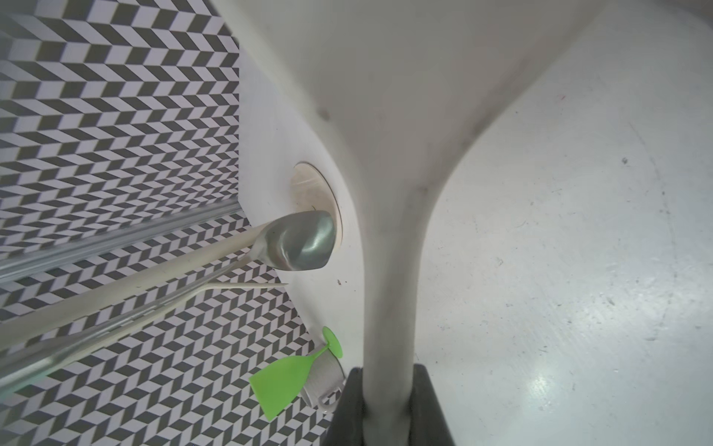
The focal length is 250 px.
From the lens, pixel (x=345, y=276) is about 15.9 inches away.
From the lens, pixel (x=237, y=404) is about 23.7 inches away.
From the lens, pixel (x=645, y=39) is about 4.5 inches away.
